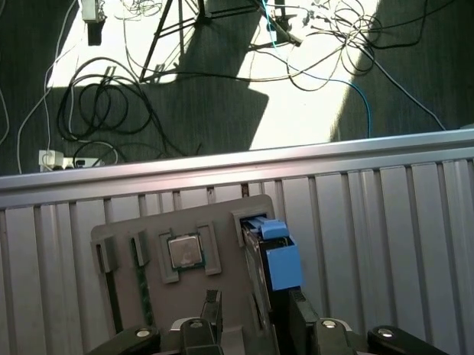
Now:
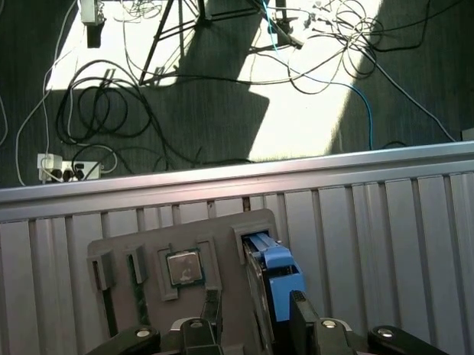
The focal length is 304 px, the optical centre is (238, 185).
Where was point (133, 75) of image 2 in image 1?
[133, 72]
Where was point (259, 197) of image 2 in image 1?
[257, 183]
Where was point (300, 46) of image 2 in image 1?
[298, 44]
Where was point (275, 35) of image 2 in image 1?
[274, 32]
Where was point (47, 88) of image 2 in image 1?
[48, 86]
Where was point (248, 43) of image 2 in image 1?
[247, 41]
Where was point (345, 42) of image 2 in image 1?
[344, 39]
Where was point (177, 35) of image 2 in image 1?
[177, 33]
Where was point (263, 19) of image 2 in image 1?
[262, 16]
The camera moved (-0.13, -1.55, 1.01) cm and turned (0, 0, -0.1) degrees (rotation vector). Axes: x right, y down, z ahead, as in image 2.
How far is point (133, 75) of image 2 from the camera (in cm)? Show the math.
In image 1: (133, 72)
Lens distortion: small
Corrected for the turn = (133, 72) rotated by (0, 0, 0.1) degrees = (133, 72)
Disparity in y = 72 − 75 = -3 px, too small to triangulate
Depth ≈ 118.5 cm
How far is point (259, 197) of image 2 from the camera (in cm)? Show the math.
In image 1: (257, 183)
Lens distortion: small
Corrected for the turn = (257, 183) rotated by (0, 0, 0.1) degrees = (257, 183)
Disparity in y = 183 − 197 = -14 px
Pixels from centre = 183 − 185 = -2 px
Depth = (focal length × move down − pixels from centre × move ahead) / disparity = (304 × (-1.55) − (-2) × 1.01) / (-14) = (-471.2 − (-2.02)) / (-14) = -469.18 / (-14) = 33.5 cm
